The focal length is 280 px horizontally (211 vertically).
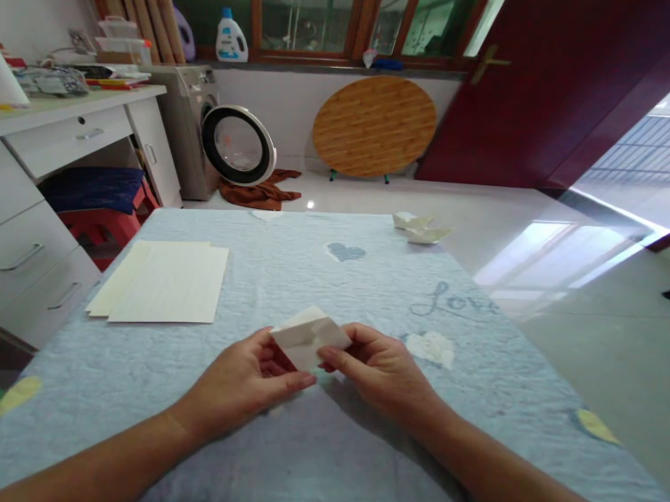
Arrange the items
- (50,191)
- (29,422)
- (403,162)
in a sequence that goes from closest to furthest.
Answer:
1. (29,422)
2. (50,191)
3. (403,162)

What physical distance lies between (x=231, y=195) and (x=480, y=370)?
1615mm

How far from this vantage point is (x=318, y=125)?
179.1 cm

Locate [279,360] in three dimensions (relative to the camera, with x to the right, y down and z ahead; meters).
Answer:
(-0.063, 0.157, 0.306)

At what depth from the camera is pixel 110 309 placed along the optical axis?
0.33 m

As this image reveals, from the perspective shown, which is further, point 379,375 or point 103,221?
point 103,221

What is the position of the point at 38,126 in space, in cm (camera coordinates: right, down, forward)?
(-64.0, -35.9, 46.2)

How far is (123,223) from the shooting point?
0.75 m

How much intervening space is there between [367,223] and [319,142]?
5.056 feet

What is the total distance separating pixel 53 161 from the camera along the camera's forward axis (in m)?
0.51

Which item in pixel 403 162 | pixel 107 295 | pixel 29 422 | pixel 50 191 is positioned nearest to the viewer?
pixel 29 422

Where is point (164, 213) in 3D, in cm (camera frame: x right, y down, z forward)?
(-37.8, -11.0, 54.6)

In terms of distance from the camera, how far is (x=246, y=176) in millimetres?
1339

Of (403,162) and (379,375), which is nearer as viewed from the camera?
(379,375)

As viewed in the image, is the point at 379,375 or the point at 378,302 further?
the point at 378,302

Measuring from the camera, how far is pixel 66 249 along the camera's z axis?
612 millimetres

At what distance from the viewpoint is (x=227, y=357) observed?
25.4 cm

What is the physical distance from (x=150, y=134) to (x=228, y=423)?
1.24 meters

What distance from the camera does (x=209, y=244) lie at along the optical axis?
47.7 centimetres

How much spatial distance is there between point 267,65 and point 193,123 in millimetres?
780

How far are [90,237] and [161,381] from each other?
4.144 feet

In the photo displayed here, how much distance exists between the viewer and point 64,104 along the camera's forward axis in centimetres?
52.5

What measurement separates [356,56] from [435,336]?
7.045 feet
